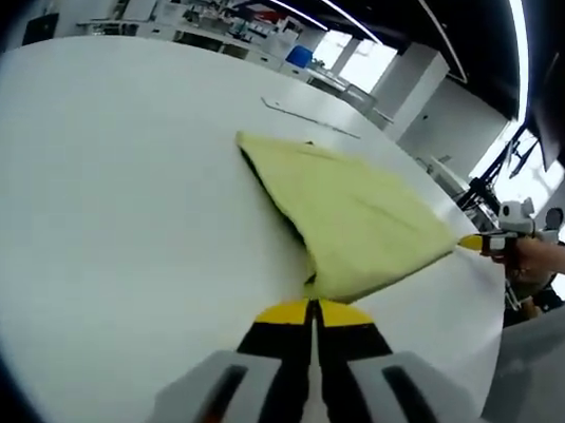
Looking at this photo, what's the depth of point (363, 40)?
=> 487.2 cm
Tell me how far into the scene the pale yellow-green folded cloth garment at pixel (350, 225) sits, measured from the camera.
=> 21.4 cm
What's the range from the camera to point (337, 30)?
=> 534.9 cm
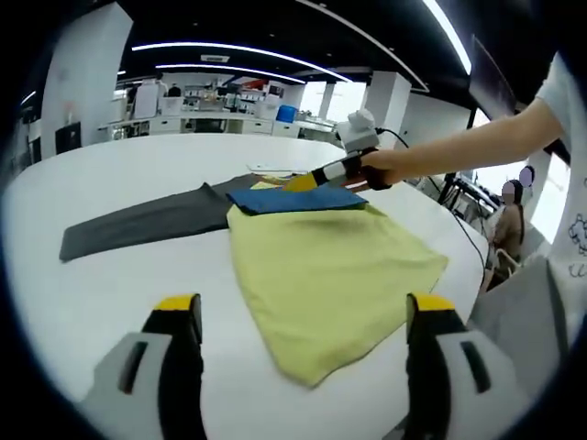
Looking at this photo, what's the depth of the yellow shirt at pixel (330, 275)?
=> 24.5 cm
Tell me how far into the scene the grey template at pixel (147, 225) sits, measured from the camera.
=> 23.2 cm
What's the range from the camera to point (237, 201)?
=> 34.1 cm
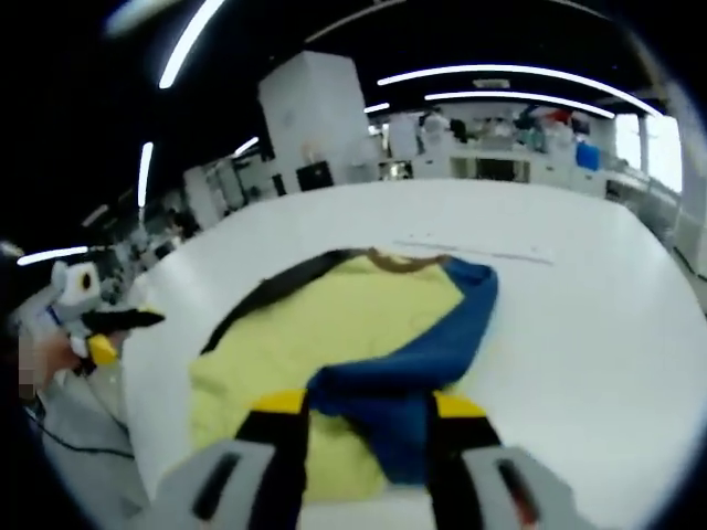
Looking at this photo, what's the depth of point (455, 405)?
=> 8.7 cm
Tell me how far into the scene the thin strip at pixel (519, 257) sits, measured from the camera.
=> 31.2 cm
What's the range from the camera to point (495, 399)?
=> 15.8 cm
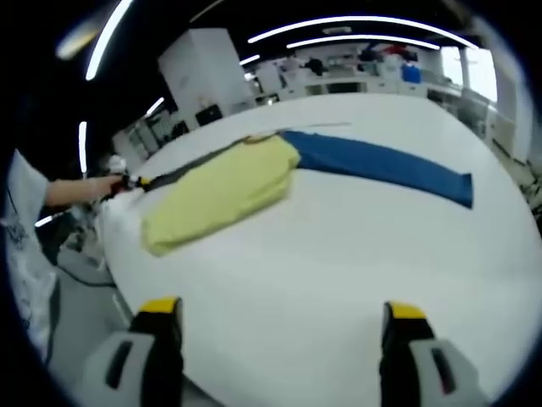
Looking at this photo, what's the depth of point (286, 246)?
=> 19.4 cm
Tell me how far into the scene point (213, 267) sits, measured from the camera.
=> 20.1 cm
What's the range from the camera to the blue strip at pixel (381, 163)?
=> 24.4 cm
